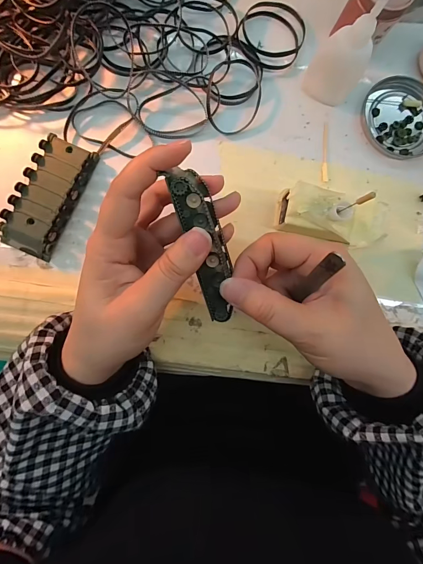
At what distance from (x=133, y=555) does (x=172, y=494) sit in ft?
0.208

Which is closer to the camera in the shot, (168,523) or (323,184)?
(323,184)

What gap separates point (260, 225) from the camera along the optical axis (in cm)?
27.7

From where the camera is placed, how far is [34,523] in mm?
261

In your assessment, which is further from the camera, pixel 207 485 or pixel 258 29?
pixel 207 485

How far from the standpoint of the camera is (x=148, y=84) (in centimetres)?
26.7

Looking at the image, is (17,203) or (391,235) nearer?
(17,203)

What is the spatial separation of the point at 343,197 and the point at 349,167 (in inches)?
2.13

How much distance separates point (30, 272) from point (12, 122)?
0.431ft

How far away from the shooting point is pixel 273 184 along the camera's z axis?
0.274 m

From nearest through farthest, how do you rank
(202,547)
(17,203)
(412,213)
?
1. (17,203)
2. (412,213)
3. (202,547)

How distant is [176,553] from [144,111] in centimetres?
47.4

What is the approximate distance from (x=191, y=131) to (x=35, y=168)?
13.2cm

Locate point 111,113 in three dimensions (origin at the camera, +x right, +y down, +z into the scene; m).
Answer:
(-0.088, -0.152, 0.268)

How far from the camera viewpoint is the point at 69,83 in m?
0.259

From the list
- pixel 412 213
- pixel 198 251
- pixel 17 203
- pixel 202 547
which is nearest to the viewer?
pixel 198 251

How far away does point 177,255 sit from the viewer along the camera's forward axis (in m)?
0.174

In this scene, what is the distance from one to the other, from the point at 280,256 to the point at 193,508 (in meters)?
0.370

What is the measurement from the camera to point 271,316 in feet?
0.589

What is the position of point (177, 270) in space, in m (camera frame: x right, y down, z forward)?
(-0.018, -0.008, 0.174)

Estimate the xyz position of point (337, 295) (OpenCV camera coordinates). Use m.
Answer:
(0.074, 0.006, 0.185)

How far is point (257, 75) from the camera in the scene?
266 millimetres

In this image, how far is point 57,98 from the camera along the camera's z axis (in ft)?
0.860
